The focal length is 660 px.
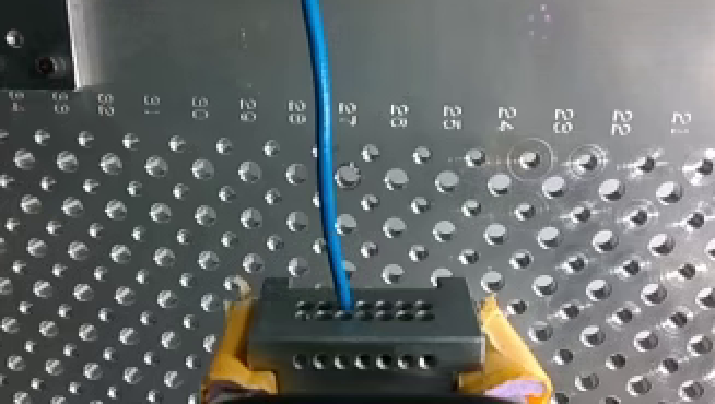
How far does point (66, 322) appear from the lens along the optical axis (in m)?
0.302

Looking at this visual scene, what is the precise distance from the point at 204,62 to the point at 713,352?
0.229m

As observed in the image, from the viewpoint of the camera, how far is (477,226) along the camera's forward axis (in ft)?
0.848

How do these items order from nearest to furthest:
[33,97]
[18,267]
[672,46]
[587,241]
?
[672,46]
[587,241]
[33,97]
[18,267]

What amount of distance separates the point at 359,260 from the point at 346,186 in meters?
0.032

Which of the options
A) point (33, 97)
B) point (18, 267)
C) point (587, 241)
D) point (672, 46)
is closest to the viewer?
point (672, 46)

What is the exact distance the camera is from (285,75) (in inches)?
10.07

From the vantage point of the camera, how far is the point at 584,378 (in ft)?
0.885

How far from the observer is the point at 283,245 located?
27.5 centimetres

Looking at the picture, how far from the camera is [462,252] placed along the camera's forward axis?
0.860 ft

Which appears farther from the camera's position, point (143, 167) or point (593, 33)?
point (143, 167)

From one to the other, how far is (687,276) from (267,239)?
165mm

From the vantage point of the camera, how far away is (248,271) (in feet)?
0.920

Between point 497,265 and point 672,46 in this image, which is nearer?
point 672,46

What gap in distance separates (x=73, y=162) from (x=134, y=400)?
4.53 inches

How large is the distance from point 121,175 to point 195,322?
7.2 cm

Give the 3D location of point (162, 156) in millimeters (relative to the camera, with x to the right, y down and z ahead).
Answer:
(-81, -19, 273)

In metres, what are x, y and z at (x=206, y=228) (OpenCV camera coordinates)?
(-0.064, 0.011, 0.278)

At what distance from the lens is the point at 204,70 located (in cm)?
26.1

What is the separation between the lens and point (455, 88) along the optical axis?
0.809ft

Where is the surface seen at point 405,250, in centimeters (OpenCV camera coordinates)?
(1.9, 2.0, 26.6)

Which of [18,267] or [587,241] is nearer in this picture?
[587,241]

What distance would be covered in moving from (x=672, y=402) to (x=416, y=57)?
0.563 feet
